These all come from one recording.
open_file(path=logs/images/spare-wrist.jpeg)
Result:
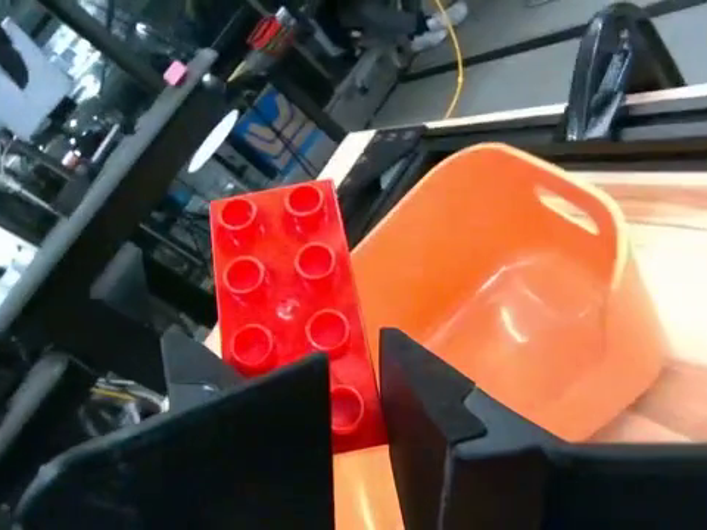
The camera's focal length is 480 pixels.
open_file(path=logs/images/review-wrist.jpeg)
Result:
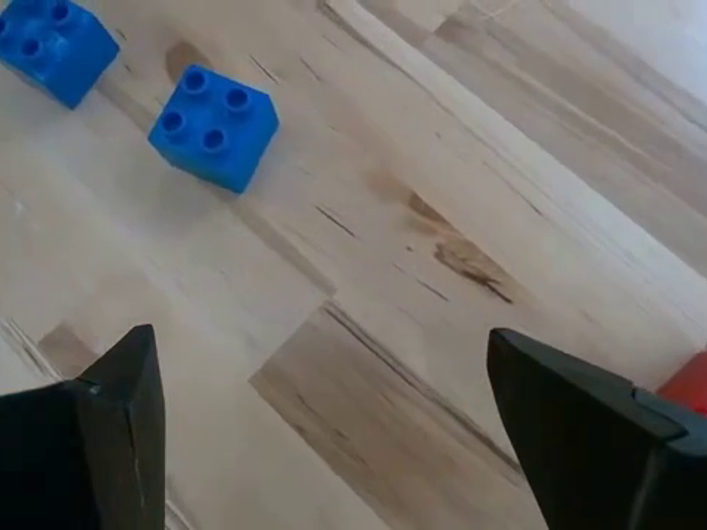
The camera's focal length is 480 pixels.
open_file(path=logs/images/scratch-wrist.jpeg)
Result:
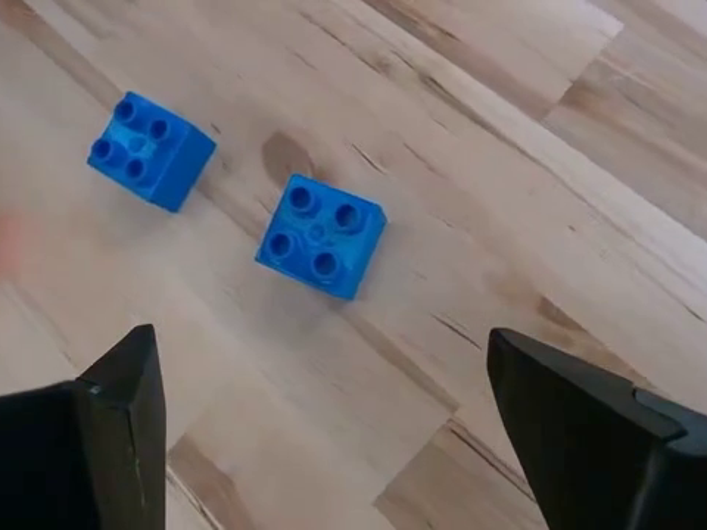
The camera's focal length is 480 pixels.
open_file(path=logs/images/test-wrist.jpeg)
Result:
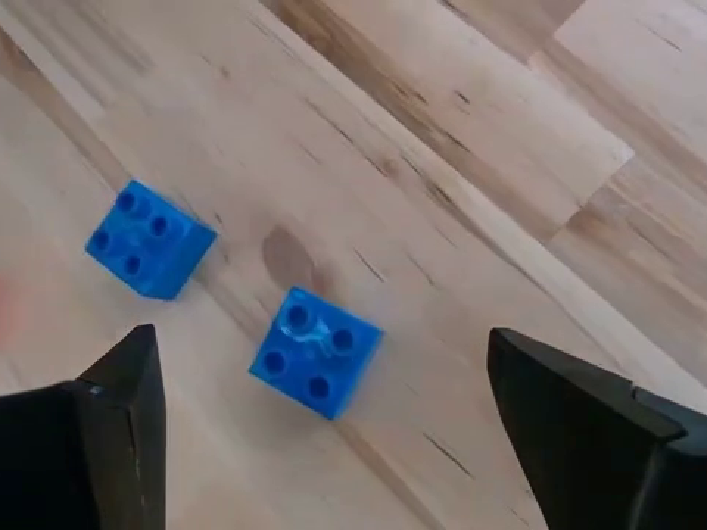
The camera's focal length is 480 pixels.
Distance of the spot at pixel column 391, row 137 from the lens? 17.8 cm
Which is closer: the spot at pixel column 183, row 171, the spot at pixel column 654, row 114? the spot at pixel column 654, row 114
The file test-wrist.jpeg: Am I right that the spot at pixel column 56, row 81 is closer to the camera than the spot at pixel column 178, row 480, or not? no
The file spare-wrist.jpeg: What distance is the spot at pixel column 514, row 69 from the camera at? 201.1 cm
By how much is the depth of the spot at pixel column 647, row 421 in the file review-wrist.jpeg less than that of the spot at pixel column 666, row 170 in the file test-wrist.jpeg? 9.5 cm
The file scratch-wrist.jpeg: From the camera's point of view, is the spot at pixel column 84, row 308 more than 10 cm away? yes
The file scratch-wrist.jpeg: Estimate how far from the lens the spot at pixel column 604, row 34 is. 16.5 cm
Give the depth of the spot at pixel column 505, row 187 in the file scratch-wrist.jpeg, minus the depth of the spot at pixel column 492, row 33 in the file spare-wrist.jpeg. -219.0 cm
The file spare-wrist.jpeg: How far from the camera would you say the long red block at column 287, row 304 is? 11.5 cm
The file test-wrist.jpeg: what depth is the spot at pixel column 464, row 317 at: 16.3 cm
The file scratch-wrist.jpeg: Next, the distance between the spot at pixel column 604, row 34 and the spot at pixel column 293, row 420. 17.0 cm
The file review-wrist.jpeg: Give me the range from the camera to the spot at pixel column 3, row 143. 18.1 cm
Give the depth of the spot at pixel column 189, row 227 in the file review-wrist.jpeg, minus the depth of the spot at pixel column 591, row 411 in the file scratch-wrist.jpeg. 9.7 cm
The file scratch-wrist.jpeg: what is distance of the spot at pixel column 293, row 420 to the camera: 16.5 cm
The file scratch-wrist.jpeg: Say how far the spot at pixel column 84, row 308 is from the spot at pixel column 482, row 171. 16.1 cm
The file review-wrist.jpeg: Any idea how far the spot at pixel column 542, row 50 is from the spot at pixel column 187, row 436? 19.2 cm
